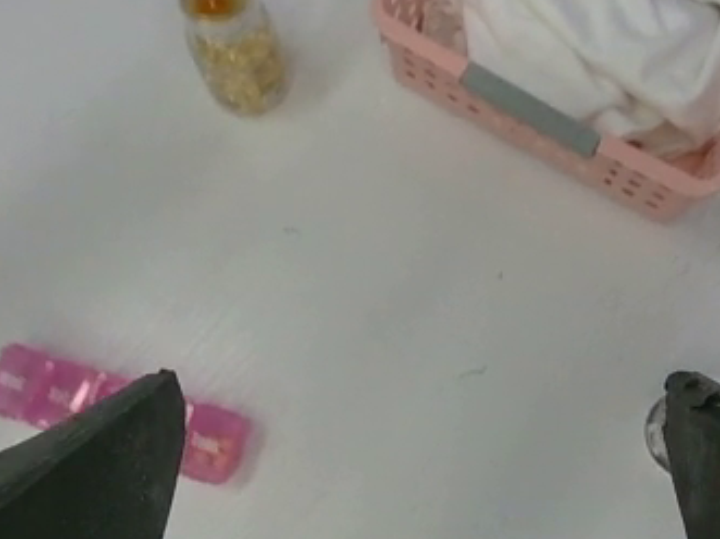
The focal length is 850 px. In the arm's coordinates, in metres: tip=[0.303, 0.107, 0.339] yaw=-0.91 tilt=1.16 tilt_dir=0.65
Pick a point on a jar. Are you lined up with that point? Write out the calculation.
Jar: at (231, 40)
Spot straight below the gripper: (418, 484)
Gap right in the image ≈ -0.099 m
Gap up in the image ≈ 0.224 m
Image right, in the arm's axes = (cos(yaw), sin(yaw)) = (cos(-0.91), sin(-0.91)) = (0.614, -0.790)
Image up, in the arm's axes = (-sin(yaw), cos(yaw)) = (0.790, 0.614)
Move = gap right * image right + gap up * image up = -0.099 * (0.614, -0.790) + 0.224 * (0.790, 0.614) = (0.116, 0.216) m
New position = tip + move = (0.303, 0.107) + (0.116, 0.216) = (0.419, 0.323) m
Length of the move = sqrt(0.116^2 + 0.216^2) = 0.245 m
Lined up (within 0.02 m)? 0.245 >= 0.02, so no
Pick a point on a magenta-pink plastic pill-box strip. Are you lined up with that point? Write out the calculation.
Magenta-pink plastic pill-box strip: at (38, 387)
Spot straight below the gripper: (418, 484)
Gap right in the image ≈ -0.205 m
Gap up in the image ≈ 0.049 m
Image right, in the arm's axes = (cos(yaw), sin(yaw)) = (cos(-0.91), sin(-0.91)) = (0.614, -0.790)
Image up, in the arm's axes = (-sin(yaw), cos(yaw)) = (0.790, 0.614)
Move = gap right * image right + gap up * image up = -0.205 * (0.614, -0.790) + 0.049 * (0.790, 0.614) = (-0.087, 0.192) m
New position = tip + move = (0.303, 0.107) + (-0.087, 0.192) = (0.216, 0.299) m
Length of the move = sqrt((-0.087)^2 + 0.192^2) = 0.211 m
Lined up (within 0.02 m)? 0.211 >= 0.02, so no
